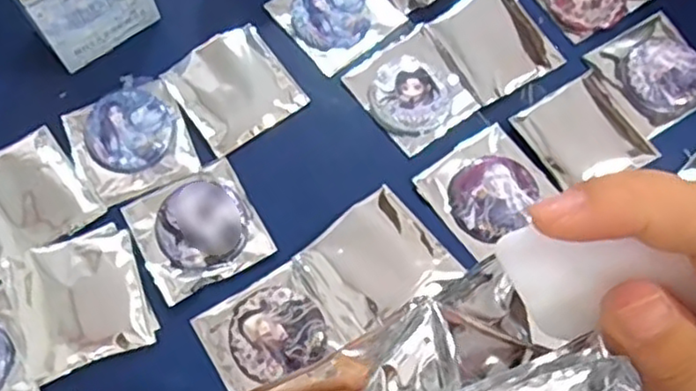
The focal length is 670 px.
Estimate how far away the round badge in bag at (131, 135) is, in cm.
56.3
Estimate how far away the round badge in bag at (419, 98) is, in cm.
58.3
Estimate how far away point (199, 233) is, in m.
0.529
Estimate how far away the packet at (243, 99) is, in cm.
58.3
